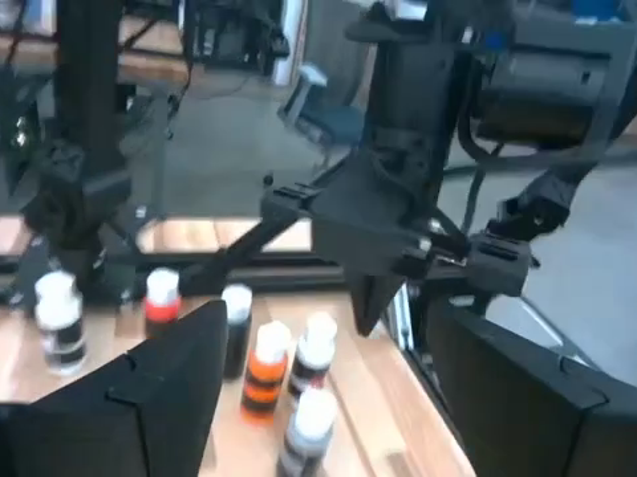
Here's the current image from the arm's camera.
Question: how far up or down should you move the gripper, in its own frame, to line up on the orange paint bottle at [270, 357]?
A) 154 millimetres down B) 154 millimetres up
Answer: A) 154 millimetres down

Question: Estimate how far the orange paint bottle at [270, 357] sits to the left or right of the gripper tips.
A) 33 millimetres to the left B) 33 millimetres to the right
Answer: A) 33 millimetres to the left

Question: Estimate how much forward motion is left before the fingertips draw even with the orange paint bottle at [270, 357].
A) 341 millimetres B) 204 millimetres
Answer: B) 204 millimetres

